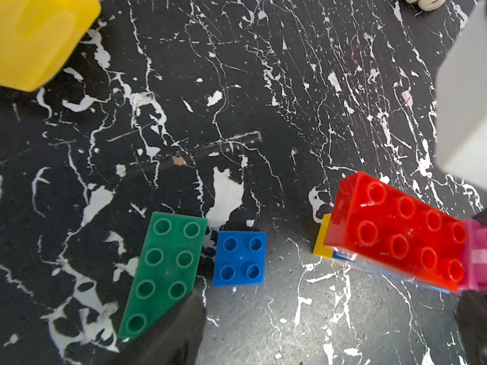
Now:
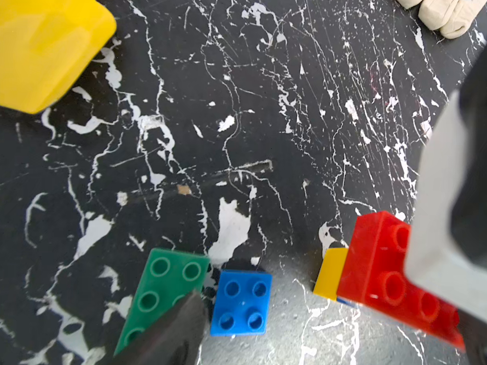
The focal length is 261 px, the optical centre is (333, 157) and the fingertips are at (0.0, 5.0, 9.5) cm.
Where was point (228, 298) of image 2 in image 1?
[227, 252]
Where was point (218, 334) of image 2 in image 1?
[220, 285]
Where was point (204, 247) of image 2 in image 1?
[202, 212]
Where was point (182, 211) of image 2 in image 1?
[178, 180]
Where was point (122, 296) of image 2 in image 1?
[129, 257]
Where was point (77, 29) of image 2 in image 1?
[62, 12]
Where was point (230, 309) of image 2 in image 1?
[229, 262]
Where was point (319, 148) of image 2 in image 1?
[304, 119]
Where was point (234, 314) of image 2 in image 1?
[233, 266]
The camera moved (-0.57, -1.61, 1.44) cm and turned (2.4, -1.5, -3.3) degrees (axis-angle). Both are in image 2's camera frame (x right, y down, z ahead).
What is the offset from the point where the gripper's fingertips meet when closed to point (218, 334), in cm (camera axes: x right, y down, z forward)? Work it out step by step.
In image 1: (220, 285)
Lens distortion: small
With the camera's turn undone = (220, 285) rotated by (-2.4, 1.5, 3.3) degrees = (218, 291)
Parallax in y = 291 - 334 = -43 px
Pixels from centre = 291 - 157 = 134 px
Depth = (focal length * move down - pixels from centre * move ahead) / parallax = (261 * (-1.61) - 134 * 1.44) / (-43) = (-420.21 - 192.96) / (-43) = -613.17 / (-43) = 14.3 cm
Right of the camera: about -6.3 cm
Down from the camera: about 9.1 cm
Offset = (right, down, depth) - fingertips = (-6.3, 9.1, 14.3) - (0.0, 5.0, 9.5) = (-6.3, 4.1, 4.8) cm
Between the fingers? no
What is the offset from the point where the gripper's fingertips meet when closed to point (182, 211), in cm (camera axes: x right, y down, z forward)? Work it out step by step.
In image 1: (178, 180)
Lens distortion: small, but non-square pixels can throw off triangulation
Depth by eye: about 17.1 cm
Right of the camera: about -9.9 cm
Down from the camera: about 3.3 cm
Offset = (right, down, depth) - fingertips = (-9.9, 3.3, 17.1) - (0.0, 5.0, 9.5) = (-9.9, -1.7, 7.6) cm
Between the fingers? no
